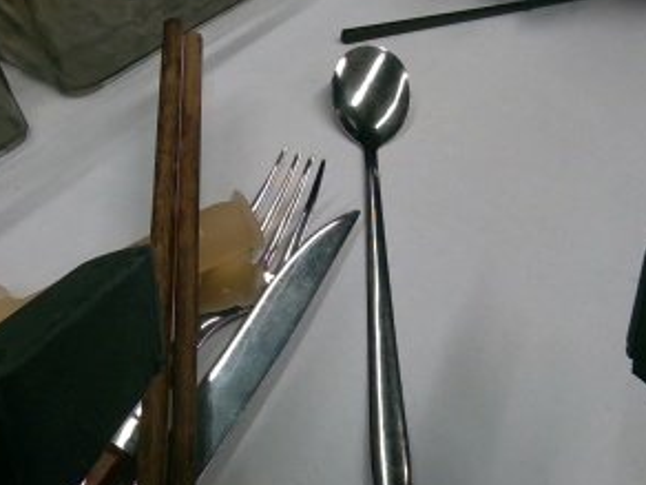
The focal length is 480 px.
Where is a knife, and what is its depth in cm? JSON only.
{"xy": [233, 379], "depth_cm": 13.3}
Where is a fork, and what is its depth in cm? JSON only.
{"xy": [282, 244], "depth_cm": 16.8}
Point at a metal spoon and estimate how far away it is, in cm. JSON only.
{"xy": [370, 78], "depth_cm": 21.2}
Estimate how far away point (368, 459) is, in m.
0.126
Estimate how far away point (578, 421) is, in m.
0.140
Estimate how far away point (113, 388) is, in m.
0.070
